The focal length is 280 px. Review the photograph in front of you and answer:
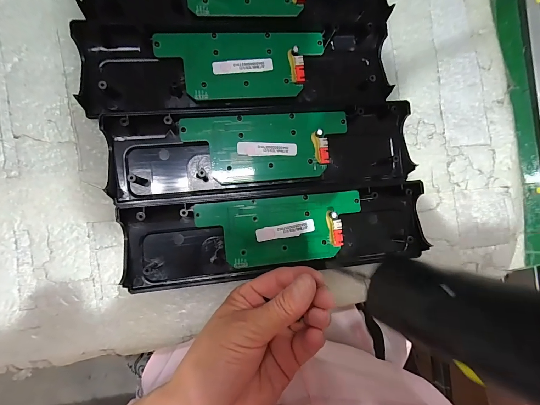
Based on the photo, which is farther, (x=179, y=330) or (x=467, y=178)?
(x=467, y=178)

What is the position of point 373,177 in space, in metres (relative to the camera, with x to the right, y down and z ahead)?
(0.095, -0.023, 0.259)

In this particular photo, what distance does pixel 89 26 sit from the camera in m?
0.215

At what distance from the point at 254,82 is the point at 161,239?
0.149 m

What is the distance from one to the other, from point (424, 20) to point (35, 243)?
0.386 m

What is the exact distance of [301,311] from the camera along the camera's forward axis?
0.168 meters

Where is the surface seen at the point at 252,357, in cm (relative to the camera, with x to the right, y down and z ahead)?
(-1.1, 9.3, 16.9)

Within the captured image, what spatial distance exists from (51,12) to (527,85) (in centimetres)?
44.4

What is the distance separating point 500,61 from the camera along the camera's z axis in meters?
0.274

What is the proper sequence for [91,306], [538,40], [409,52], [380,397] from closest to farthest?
[380,397] → [91,306] → [409,52] → [538,40]

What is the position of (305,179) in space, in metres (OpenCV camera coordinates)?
(0.030, -0.020, 0.241)

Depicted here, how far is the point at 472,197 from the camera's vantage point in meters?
0.271

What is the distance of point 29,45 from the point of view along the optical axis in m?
0.220

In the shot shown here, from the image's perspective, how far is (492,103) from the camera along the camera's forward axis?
0.275 m

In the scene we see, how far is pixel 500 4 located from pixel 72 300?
48.3 centimetres

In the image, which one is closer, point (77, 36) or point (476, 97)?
point (77, 36)

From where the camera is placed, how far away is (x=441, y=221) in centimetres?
26.3

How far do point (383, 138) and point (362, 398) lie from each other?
20.9cm

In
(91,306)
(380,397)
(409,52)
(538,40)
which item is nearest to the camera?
(380,397)

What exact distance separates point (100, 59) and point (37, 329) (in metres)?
0.212

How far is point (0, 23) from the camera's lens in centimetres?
21.8

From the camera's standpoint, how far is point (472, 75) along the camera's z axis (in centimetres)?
26.9
